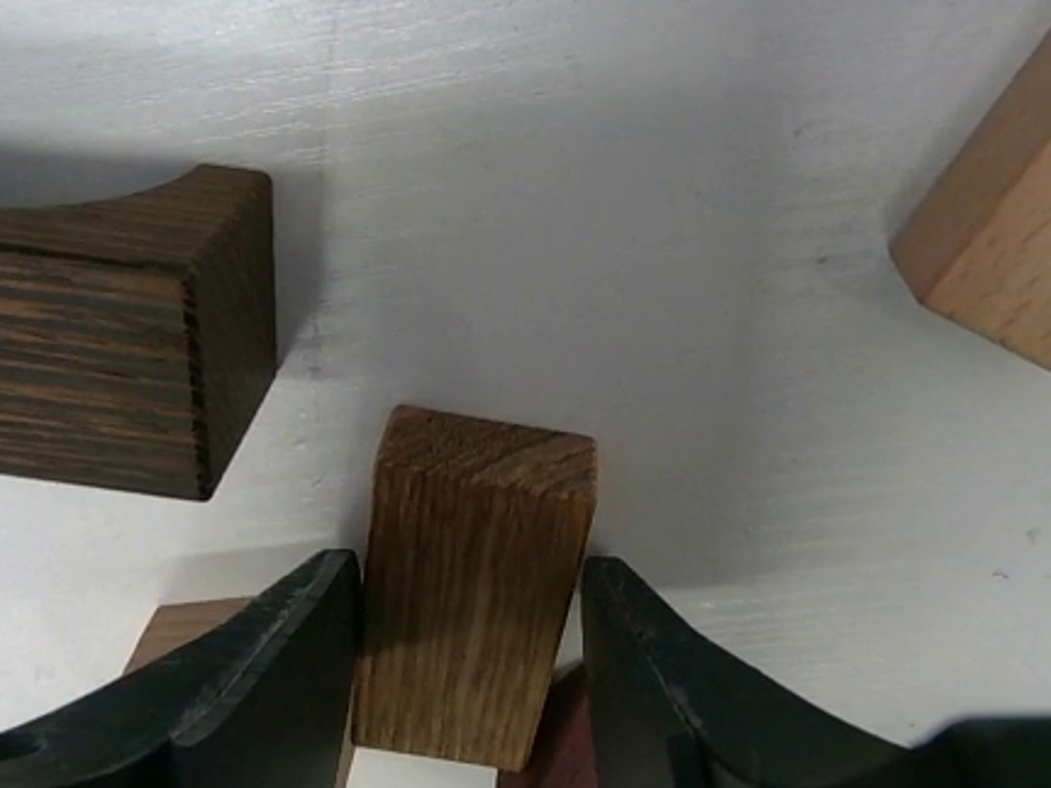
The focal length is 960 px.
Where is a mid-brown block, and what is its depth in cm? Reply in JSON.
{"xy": [484, 506], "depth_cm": 12.8}
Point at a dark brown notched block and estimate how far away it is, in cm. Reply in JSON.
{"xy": [84, 342], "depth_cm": 9.9}
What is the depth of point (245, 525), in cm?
15.1
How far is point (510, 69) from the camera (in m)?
0.11
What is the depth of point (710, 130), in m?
0.11
